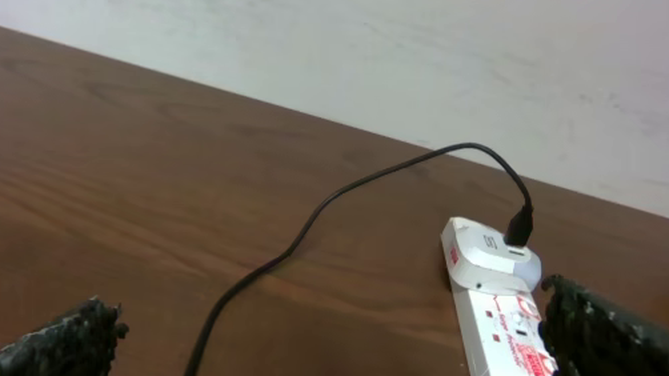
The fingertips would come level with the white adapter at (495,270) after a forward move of 0.198 meters.
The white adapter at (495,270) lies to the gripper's right.
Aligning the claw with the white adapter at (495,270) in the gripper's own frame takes 0.135 meters right and 0.131 meters down.
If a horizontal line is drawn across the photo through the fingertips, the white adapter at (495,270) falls above it.
